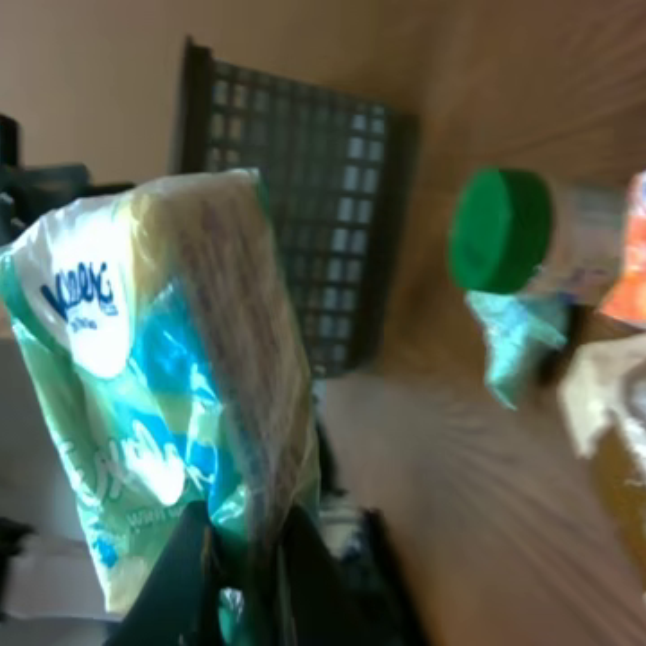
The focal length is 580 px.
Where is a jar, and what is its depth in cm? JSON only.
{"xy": [539, 226], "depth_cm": 28.3}
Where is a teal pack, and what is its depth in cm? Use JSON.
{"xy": [144, 420], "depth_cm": 8.6}
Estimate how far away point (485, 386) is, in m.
0.416
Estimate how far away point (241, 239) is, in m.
0.084
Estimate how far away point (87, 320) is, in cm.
8.7
